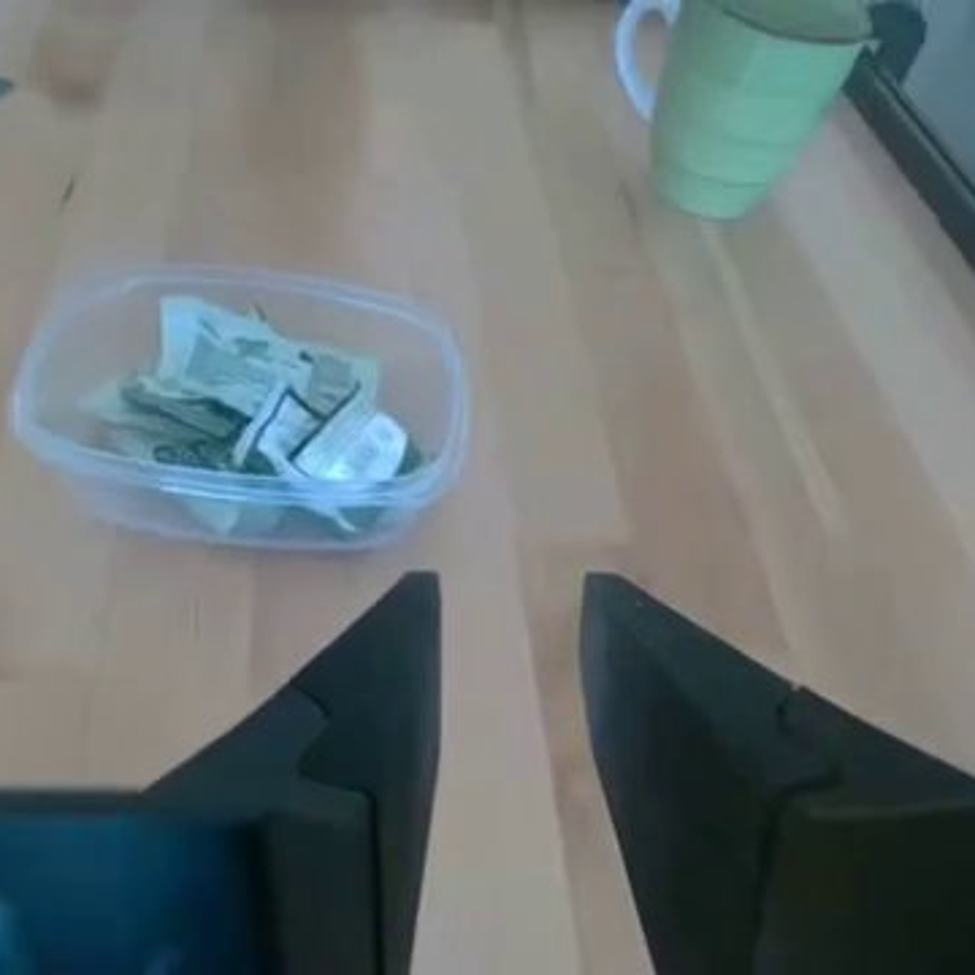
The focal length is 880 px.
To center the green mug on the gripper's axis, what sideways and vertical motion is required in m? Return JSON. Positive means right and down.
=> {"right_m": 0.145, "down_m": -0.101}
